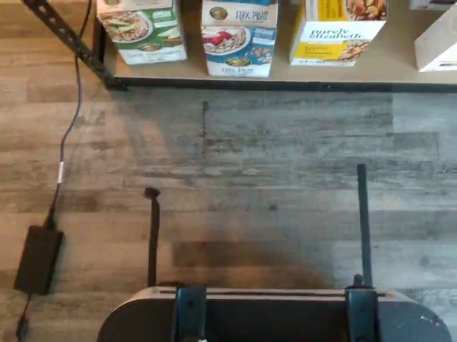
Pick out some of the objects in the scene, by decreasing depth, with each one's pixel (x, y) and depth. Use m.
black power adapter: [36, 270], 0.930 m
white box: [436, 48], 0.821 m
white box: [142, 31], 0.755 m
yellow and white box: [331, 33], 0.736 m
blue cereal box: [239, 36], 0.728 m

